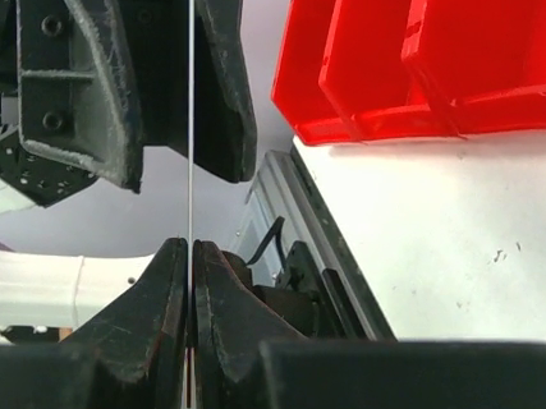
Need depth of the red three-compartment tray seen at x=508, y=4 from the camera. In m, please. About 0.36m.
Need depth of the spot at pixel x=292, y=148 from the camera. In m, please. About 0.74m.
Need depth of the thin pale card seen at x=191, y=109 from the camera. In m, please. About 0.15m.
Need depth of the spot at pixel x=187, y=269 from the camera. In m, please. About 0.12m.
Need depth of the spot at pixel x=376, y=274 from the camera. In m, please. About 0.48m.
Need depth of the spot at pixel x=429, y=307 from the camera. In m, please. About 0.41m.
